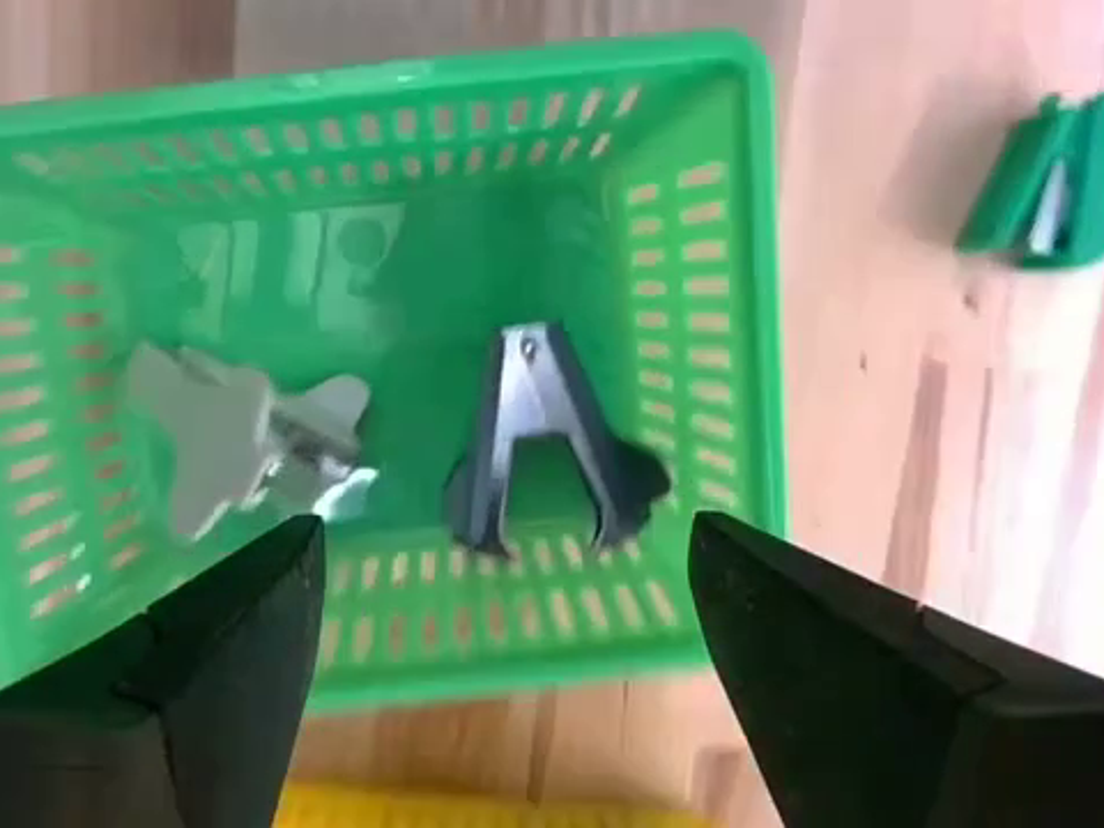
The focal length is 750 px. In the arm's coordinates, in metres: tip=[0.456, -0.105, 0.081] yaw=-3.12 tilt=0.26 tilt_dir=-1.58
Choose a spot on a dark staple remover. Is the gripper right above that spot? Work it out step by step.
Dark staple remover: at (527, 401)
Going straight down, the gripper lands at: (489, 470)
Gap right in the image ≈ 0.009 m
Gap up in the image ≈ 0.016 m
Image right, in the arm's axes = (cos(yaw), sin(yaw)) = (cos(-3.12), sin(-3.12)) = (-1.000, -0.022)
Image up, in the arm's axes = (-sin(yaw), cos(yaw)) = (0.022, -1.000)
Move = gap right * image right + gap up * image up = 0.009 * (-1.000, -0.022) + 0.016 * (0.022, -1.000) = (-0.009, -0.016) m
Target = tip + move = (0.456, -0.105) + (-0.009, -0.016) = (0.447, -0.121) m
Length of the move = sqrt((-0.009)^2 + (-0.016)^2) = 0.018 m
Lined up (within 0.02 m)? 0.018 < 0.02, so yes
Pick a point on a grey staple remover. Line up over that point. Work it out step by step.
Grey staple remover: at (240, 438)
Going straight down, the gripper lands at: (489, 470)
Gap right in the image ≈ -0.050 m
Gap up in the image ≈ 0.011 m
Image right, in the arm's axes = (cos(yaw), sin(yaw)) = (cos(-3.12), sin(-3.12)) = (-1.000, -0.022)
Image up, in the arm's axes = (-sin(yaw), cos(yaw)) = (0.022, -1.000)
Move = gap right * image right + gap up * image up = -0.050 * (-1.000, -0.022) + 0.011 * (0.022, -1.000) = (0.050, -0.010) m
Target = tip + move = (0.456, -0.105) + (0.050, -0.010) = (0.506, -0.115) m
Length of the move = sqrt(0.050^2 + (-0.010)^2) = 0.051 m
Lined up before the move (within 0.02 m)? 0.051 >= 0.02, so no
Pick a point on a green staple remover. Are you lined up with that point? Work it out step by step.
Green staple remover: at (1056, 185)
Going straight down, the gripper lands at: (489, 470)
Gap right in the image ≈ 0.132 m
Gap up in the image ≈ 0.065 m
Image right, in the arm's axes = (cos(yaw), sin(yaw)) = (cos(-3.12), sin(-3.12)) = (-1.000, -0.022)
Image up, in the arm's axes = (-sin(yaw), cos(yaw)) = (0.022, -1.000)
Move = gap right * image right + gap up * image up = 0.132 * (-1.000, -0.022) + 0.065 * (0.022, -1.000) = (-0.131, -0.068) m
Target = tip + move = (0.456, -0.105) + (-0.131, -0.068) = (0.325, -0.173) m
Length of the move = sqrt((-0.131)^2 + (-0.068)^2) = 0.148 m
Lined up (within 0.02 m)? 0.148 >= 0.02, so no
